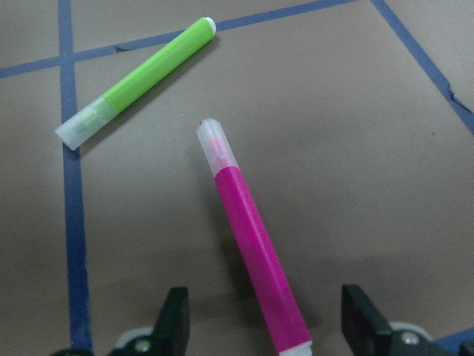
For alignment with the pink pen @ (290, 335), the direction of travel is right.
The pink pen @ (290, 335) sits 0.145 m from the camera.
